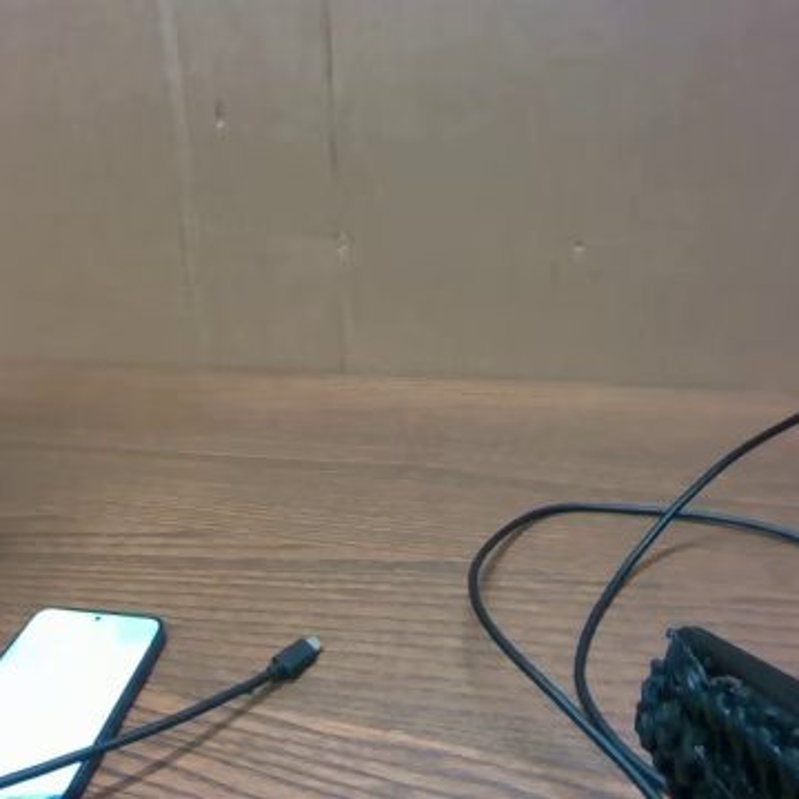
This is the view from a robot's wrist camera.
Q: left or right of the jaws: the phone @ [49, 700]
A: left
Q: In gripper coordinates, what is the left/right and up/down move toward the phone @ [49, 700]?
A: 0.12 meters to the left, then 0.19 meters down
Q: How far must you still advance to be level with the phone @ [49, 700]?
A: 0.17 meters
